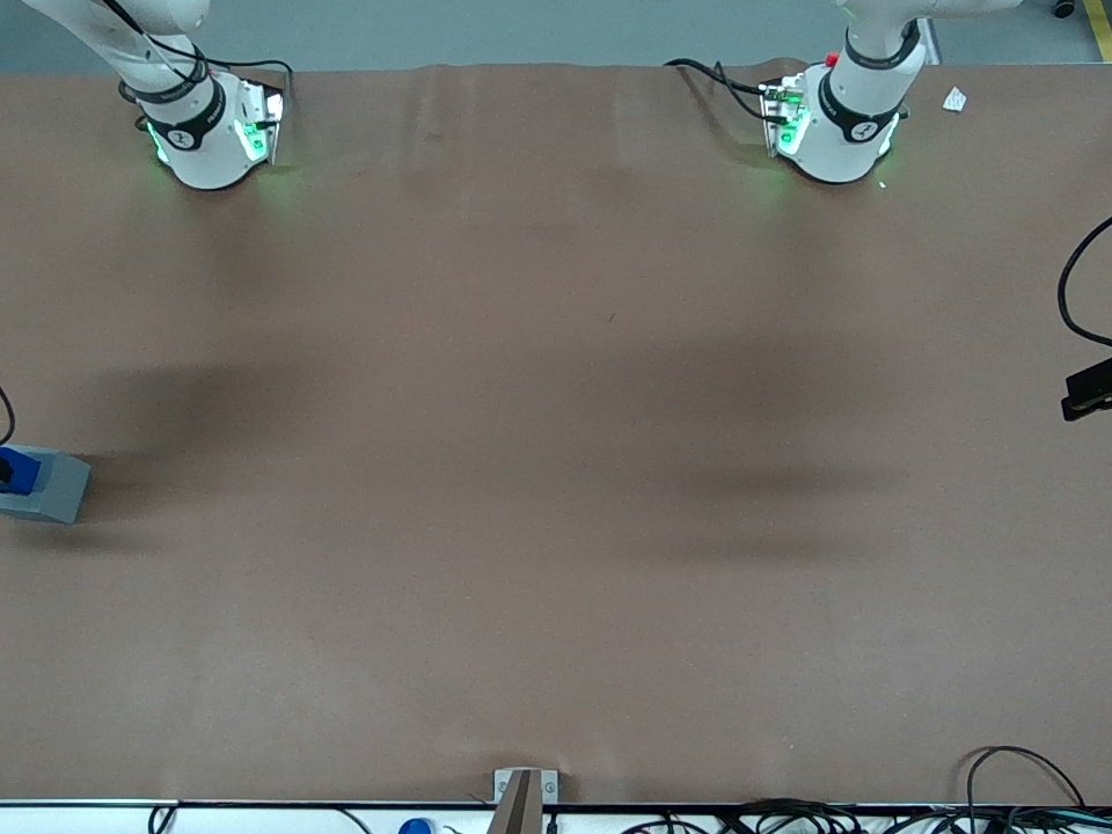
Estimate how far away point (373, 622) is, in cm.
104.1
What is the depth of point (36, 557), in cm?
108.4
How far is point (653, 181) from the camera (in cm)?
128.0
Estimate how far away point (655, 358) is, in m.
1.170
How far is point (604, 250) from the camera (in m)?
1.242
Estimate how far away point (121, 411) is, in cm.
115.8
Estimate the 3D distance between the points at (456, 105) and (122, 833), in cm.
119.8
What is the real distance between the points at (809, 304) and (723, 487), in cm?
33.9
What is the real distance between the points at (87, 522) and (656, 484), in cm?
82.1
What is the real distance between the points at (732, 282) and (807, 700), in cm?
62.4
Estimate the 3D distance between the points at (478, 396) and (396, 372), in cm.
13.5
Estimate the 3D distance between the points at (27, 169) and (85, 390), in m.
0.455
